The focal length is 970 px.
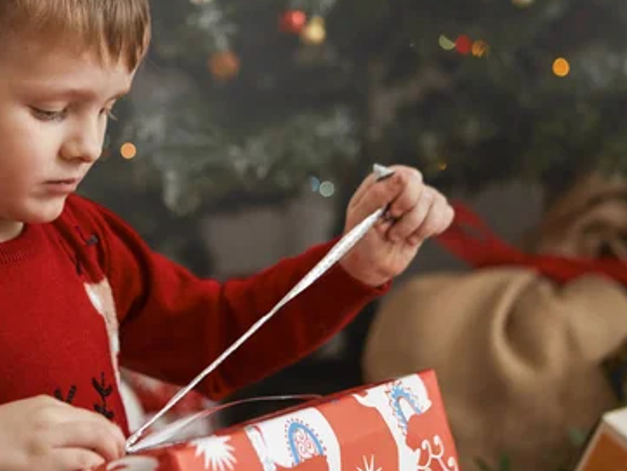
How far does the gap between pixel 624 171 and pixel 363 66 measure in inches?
18.5

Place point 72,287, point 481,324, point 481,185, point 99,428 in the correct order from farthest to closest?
point 481,185 → point 481,324 → point 72,287 → point 99,428

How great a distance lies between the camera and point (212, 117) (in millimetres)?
1591

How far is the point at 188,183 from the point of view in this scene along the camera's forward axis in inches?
60.0

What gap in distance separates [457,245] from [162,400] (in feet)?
1.76

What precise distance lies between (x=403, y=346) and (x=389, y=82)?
52cm

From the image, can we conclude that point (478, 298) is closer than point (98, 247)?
No

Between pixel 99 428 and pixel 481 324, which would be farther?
pixel 481 324

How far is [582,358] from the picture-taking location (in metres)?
1.40

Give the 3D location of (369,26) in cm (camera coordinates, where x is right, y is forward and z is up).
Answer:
(9, 166, 35)

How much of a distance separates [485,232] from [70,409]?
3.59 ft

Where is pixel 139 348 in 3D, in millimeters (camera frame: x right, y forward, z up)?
(-159, 880, -104)

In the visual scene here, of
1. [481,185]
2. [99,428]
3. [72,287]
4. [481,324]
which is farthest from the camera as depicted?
[481,185]

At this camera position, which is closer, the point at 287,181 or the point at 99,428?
the point at 99,428

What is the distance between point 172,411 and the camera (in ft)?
4.28

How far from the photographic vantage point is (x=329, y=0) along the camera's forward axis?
1553 millimetres

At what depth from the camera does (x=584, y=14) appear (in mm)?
1673

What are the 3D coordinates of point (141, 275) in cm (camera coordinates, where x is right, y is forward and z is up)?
(-15, 86, -4)

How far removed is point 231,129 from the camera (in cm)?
159

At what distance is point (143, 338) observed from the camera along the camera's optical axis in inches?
34.4

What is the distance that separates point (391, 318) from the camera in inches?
60.7

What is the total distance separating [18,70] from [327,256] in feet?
0.92

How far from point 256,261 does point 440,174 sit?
555mm
